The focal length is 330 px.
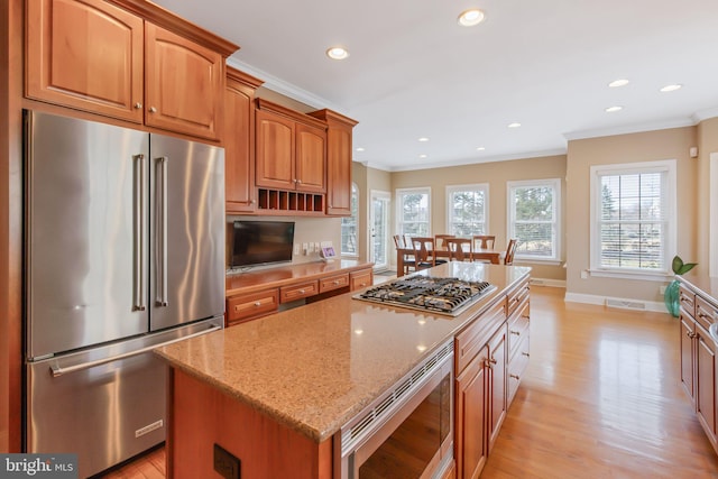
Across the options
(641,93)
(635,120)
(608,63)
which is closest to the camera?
(608,63)

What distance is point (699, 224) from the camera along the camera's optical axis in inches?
172

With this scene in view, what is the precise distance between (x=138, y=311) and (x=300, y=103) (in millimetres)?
2695

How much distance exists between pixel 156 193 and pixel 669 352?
4.65 m

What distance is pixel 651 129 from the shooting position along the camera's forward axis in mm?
4762

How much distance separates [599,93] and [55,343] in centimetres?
505

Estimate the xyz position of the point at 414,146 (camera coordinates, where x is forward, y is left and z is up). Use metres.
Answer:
(6.18, -1.04, 1.74)

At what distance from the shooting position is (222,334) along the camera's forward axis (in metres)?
1.29

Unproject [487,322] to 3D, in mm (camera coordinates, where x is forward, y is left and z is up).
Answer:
(1690, -656, -424)

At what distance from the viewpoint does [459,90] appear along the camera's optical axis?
3.57m

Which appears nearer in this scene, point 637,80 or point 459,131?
point 637,80

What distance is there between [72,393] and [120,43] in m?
1.77

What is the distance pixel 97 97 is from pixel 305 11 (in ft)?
4.56

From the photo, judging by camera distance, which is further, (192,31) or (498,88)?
(498,88)

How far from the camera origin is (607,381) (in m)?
2.73

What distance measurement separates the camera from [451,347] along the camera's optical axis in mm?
1295

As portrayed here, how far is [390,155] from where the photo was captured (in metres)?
7.02

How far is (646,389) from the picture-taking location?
8.52 ft

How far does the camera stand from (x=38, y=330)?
4.80ft

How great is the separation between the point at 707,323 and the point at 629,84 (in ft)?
9.17

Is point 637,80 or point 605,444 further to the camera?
point 637,80

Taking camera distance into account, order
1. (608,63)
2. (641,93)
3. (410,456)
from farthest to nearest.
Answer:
(641,93)
(608,63)
(410,456)

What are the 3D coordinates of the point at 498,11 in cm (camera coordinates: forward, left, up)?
(223, -94, 153)
